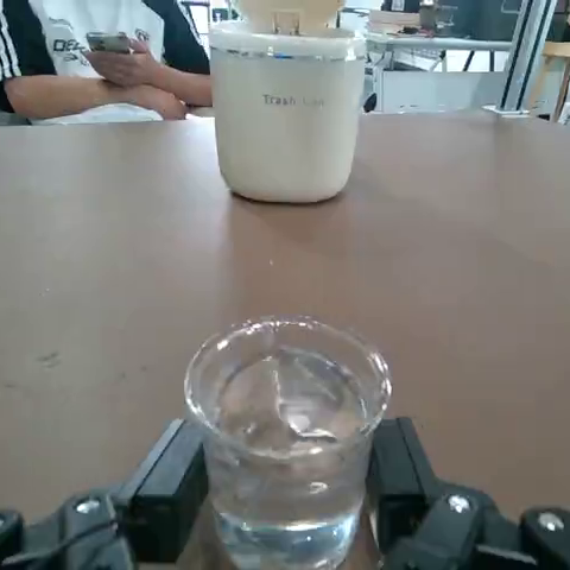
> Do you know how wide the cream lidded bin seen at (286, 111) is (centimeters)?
Around 12.5 centimeters across.
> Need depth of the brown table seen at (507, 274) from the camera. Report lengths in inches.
It's roughly 13.2 inches from the lens.
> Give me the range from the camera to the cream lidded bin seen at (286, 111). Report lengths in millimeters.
Somewhere near 363 millimeters.
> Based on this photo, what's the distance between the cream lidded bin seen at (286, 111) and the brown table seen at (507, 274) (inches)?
About 8.3 inches apart.
